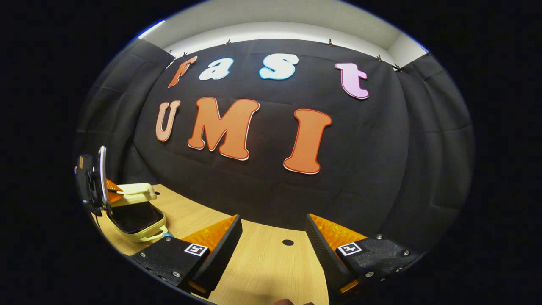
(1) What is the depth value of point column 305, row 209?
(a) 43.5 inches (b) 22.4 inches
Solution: b
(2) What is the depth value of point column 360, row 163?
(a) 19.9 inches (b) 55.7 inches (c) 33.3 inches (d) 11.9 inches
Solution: a
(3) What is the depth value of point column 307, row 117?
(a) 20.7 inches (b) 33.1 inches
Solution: a
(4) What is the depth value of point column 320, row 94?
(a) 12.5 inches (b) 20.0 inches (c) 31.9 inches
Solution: b
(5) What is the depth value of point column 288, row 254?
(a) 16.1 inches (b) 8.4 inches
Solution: a
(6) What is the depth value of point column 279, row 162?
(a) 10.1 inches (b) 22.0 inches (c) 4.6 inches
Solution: b
